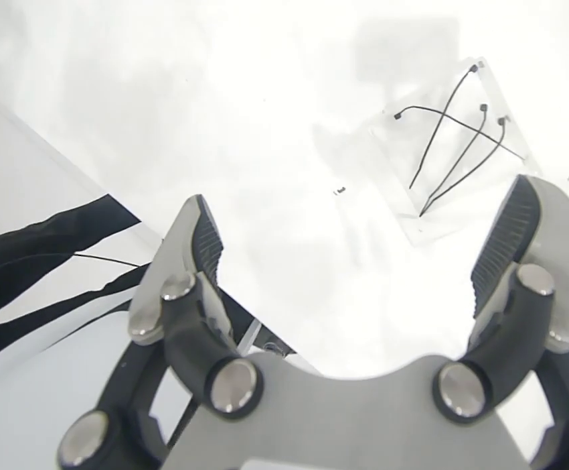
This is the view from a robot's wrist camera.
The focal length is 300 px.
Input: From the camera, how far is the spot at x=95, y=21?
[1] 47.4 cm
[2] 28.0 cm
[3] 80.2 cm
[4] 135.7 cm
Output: [2]
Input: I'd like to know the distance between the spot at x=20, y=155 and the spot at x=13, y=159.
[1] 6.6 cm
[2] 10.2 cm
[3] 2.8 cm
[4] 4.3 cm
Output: [1]
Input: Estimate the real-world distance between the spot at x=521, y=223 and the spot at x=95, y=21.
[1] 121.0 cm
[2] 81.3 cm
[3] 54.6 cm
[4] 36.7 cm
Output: [4]
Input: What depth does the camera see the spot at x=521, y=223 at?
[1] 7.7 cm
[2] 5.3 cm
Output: [1]
